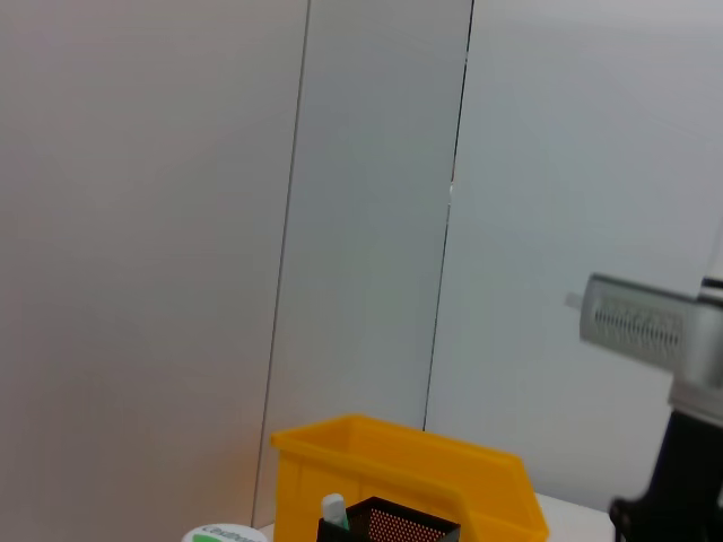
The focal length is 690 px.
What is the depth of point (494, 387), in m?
1.016
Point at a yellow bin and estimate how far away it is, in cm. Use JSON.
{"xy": [407, 474], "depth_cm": 54.1}
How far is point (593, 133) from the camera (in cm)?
96.7
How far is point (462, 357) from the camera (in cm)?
104.0
